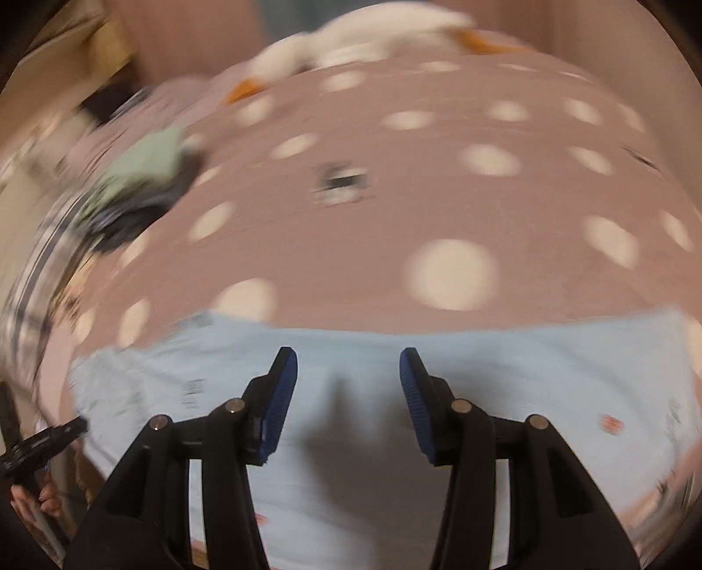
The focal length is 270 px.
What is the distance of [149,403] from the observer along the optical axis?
192 mm

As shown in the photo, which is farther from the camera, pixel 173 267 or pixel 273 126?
pixel 273 126

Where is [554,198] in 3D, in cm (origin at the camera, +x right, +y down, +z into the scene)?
(23.5, -10.2, 23.5)

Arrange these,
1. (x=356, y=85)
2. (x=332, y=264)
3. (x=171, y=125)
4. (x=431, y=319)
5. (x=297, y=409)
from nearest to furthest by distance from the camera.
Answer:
1. (x=297, y=409)
2. (x=431, y=319)
3. (x=332, y=264)
4. (x=356, y=85)
5. (x=171, y=125)

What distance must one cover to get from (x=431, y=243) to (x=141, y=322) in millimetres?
368

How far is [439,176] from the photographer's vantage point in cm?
29.2

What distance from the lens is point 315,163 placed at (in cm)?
36.8

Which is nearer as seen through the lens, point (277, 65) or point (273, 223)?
point (273, 223)

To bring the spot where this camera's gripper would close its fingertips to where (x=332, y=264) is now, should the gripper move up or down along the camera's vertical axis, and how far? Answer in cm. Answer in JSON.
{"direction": "up", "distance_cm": 5.8}

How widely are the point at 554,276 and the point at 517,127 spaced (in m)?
0.302

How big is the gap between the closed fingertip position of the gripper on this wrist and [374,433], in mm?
69

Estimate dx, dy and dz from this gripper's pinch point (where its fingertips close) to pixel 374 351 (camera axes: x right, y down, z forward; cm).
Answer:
(1.5, 1.0, 5.8)

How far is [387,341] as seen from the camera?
19.0 cm

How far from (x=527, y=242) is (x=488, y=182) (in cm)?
9.7

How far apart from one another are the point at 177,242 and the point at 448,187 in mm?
390

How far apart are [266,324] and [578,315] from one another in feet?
0.902

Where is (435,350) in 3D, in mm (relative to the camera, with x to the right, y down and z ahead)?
(58, 44, 178)

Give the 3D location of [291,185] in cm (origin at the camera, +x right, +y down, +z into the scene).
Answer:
(-8.3, -14.2, 35.0)

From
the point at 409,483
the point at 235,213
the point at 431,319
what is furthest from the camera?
the point at 235,213

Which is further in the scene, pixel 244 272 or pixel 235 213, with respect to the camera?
pixel 235 213

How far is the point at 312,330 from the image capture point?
0.689 ft

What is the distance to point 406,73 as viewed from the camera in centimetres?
39.7

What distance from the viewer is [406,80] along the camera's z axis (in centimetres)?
39.5

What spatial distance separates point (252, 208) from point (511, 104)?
49.8 centimetres

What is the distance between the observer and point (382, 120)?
399 millimetres

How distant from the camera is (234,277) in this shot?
0.277 metres

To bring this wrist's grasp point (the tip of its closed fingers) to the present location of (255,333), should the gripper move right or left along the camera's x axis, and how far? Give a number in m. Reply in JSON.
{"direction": "left", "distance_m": 0.078}
